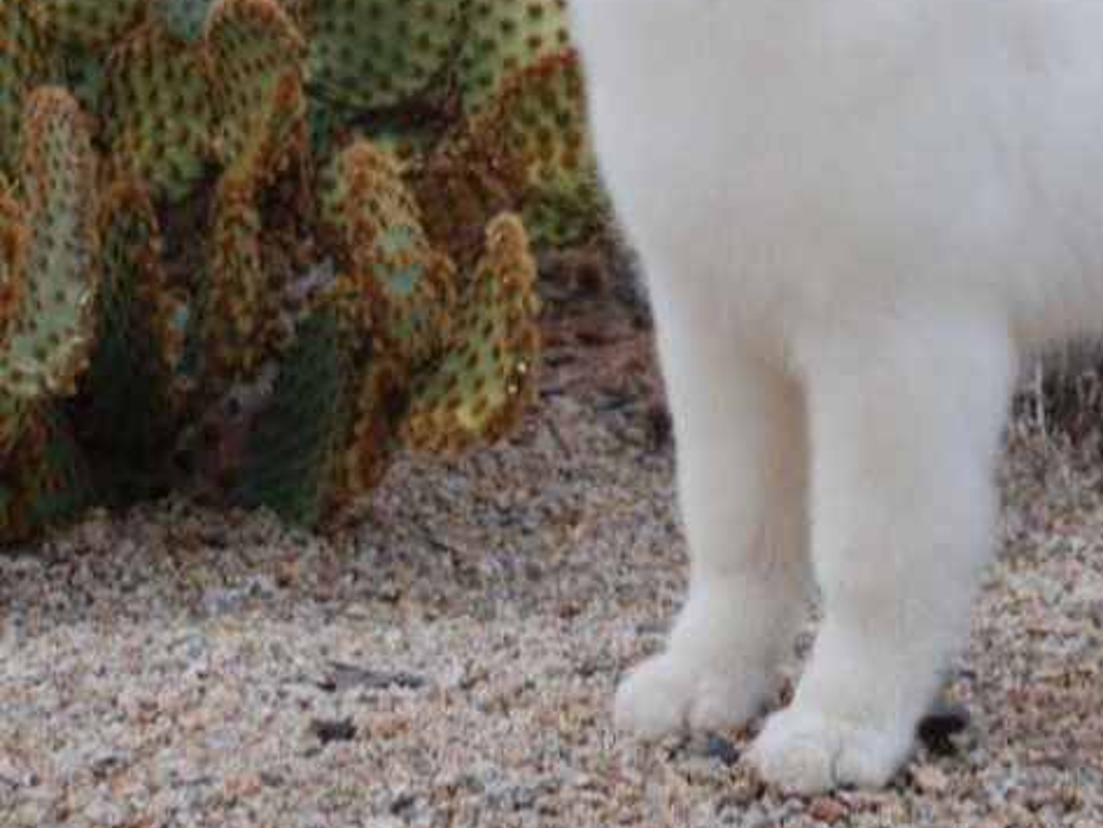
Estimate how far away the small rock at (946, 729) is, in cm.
354.5
